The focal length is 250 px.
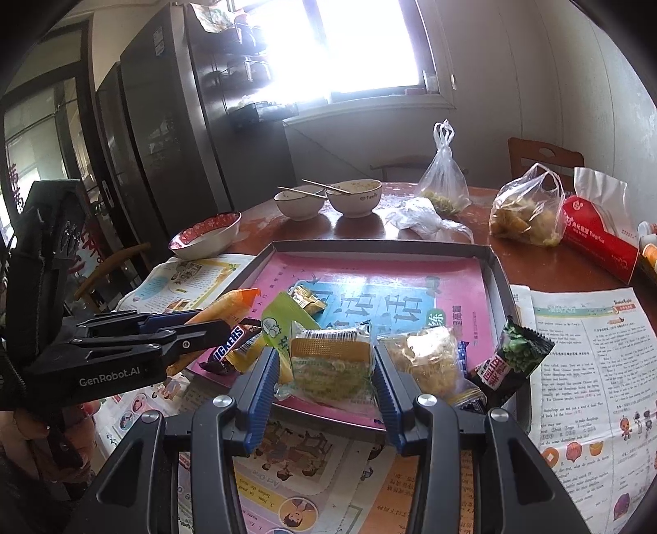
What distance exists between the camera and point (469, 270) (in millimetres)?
259

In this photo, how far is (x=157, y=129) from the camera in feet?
2.40

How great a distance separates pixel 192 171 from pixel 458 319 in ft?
3.30

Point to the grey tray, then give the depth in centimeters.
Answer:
(499,271), 22.2 centimeters

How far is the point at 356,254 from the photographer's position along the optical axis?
329 millimetres

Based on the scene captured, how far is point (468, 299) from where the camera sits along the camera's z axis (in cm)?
23.2

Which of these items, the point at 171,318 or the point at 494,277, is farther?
the point at 494,277

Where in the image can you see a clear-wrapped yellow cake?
[331,366]

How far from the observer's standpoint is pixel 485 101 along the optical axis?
0.77m

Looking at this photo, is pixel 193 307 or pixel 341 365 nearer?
pixel 341 365

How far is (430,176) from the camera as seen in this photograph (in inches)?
17.00

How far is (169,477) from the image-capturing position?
0.166 feet

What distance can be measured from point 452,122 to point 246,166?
1.00 metres

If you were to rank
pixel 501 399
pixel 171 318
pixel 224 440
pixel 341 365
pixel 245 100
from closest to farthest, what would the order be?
pixel 224 440, pixel 341 365, pixel 501 399, pixel 171 318, pixel 245 100

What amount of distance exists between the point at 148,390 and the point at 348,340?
0.855 feet

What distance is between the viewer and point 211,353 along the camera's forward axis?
0.22 meters

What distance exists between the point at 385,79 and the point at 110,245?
6.542ft

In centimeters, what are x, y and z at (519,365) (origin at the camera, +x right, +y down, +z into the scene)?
(12.8, 5.1, 12.5)

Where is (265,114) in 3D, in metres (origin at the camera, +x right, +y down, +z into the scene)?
(-0.247, -0.707, 0.833)
